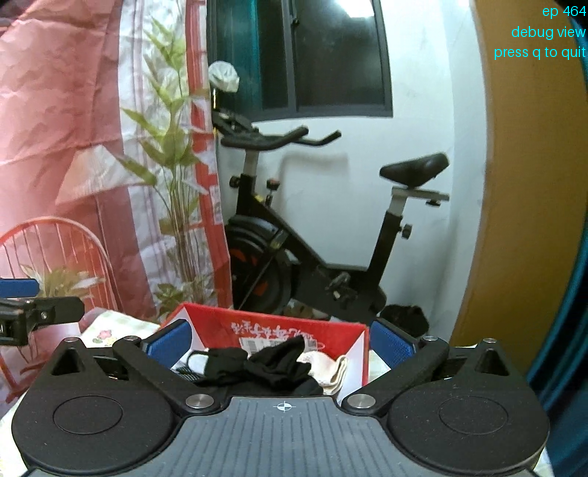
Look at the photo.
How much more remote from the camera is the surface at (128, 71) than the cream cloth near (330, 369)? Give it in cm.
22.4
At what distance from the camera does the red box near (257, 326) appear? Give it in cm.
41.7
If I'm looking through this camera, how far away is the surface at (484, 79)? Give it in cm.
38.9
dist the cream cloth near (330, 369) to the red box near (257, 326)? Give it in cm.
14.2
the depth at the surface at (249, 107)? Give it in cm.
140.4
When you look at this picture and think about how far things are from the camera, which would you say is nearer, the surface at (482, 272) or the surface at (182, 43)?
surface at (482, 272)
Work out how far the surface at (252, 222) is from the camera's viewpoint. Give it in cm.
110.9
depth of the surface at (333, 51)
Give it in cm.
106.5
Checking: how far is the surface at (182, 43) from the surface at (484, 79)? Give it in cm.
90.7
